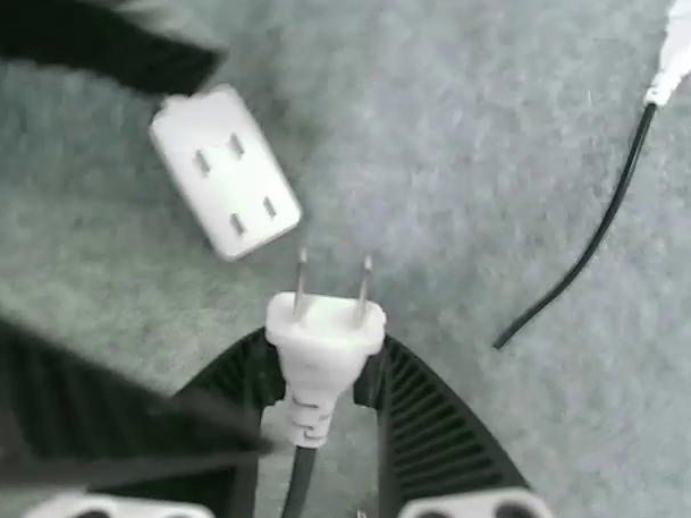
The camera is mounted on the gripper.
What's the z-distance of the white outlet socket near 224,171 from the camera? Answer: The white outlet socket near 224,171 sits about 0.164 m away.
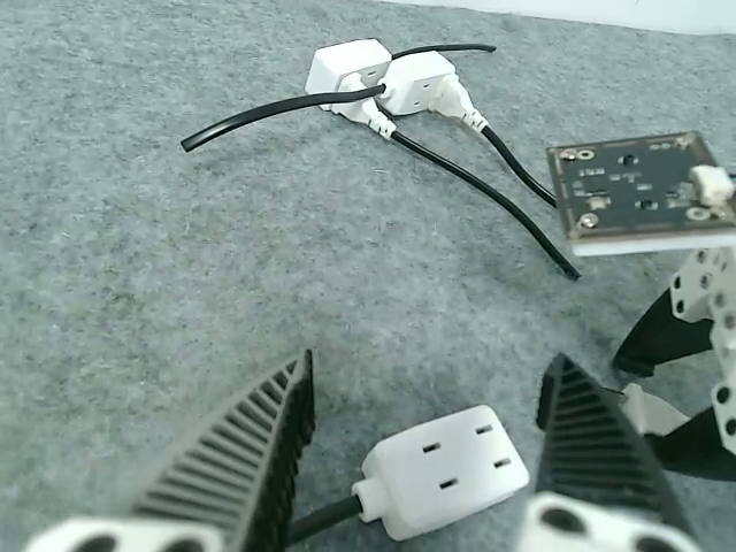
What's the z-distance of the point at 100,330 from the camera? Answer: The point at 100,330 sits about 0.187 m away.
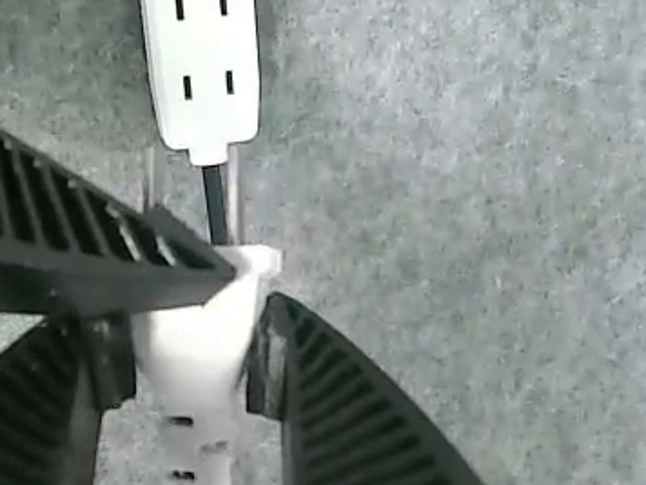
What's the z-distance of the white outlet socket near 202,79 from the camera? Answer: The white outlet socket near 202,79 sits about 0.219 m away.
